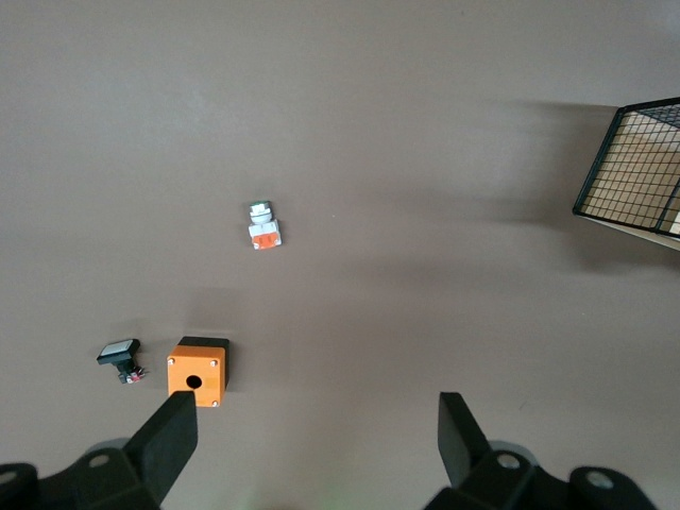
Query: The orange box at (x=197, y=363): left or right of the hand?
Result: left
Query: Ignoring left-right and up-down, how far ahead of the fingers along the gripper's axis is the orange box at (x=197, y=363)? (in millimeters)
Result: 390 mm
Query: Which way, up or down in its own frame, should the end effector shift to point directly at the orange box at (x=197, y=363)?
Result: down
